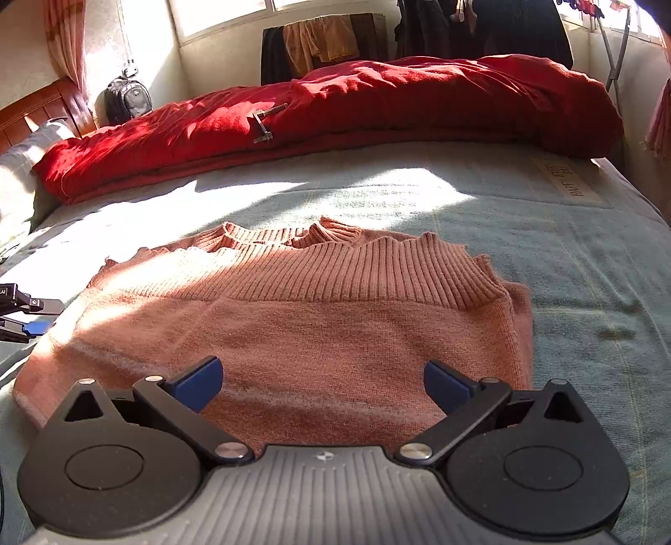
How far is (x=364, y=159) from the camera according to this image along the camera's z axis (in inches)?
18.78

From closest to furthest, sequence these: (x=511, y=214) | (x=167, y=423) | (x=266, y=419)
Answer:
(x=167, y=423)
(x=266, y=419)
(x=511, y=214)

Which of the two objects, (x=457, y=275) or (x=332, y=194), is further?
(x=332, y=194)

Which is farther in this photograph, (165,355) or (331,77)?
(331,77)

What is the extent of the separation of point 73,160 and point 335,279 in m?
1.200

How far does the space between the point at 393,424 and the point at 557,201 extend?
0.387 metres

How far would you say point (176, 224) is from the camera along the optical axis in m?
0.445

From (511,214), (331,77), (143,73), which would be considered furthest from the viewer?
(143,73)

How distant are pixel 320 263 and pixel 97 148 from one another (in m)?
1.049

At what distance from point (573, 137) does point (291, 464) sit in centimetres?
67.0

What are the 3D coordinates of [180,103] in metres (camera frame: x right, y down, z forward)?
(-0.521, -0.670, 0.899)

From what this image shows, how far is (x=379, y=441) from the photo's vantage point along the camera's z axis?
0.146m

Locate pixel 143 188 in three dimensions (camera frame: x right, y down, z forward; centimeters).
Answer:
(-44.8, -24.8, 65.1)

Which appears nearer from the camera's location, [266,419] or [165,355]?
[266,419]

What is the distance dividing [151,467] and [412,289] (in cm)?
19.9

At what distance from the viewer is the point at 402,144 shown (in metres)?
0.503

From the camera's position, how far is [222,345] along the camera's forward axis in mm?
210

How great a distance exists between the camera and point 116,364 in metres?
0.211

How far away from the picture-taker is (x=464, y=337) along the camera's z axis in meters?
0.186

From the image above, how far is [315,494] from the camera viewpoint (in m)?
0.046

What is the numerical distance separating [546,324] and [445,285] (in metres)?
0.098

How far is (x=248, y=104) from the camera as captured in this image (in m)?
0.643

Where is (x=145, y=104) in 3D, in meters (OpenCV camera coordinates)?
(-1.085, -1.117, 1.419)
